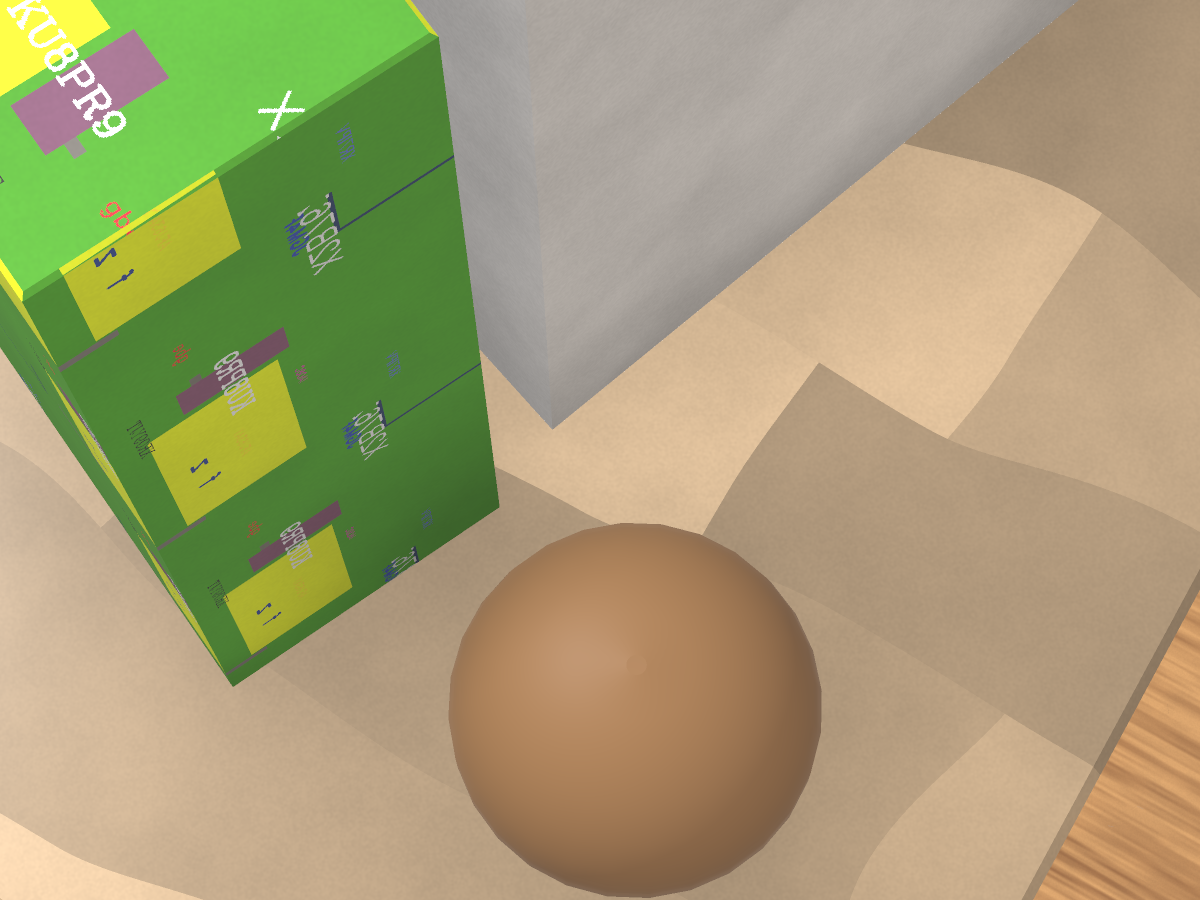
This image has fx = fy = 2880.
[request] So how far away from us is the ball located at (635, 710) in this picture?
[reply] approximately 48.2 cm
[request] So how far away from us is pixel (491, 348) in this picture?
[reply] approximately 56.2 cm
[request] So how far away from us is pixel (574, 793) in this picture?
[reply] approximately 48.6 cm
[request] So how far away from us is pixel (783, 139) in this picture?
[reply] approximately 52.5 cm
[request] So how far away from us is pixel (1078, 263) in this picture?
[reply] approximately 57.7 cm
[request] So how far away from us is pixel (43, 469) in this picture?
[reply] approximately 56.5 cm
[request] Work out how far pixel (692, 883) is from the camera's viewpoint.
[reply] approximately 50.2 cm
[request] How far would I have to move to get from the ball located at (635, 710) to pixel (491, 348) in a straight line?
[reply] approximately 10.6 cm
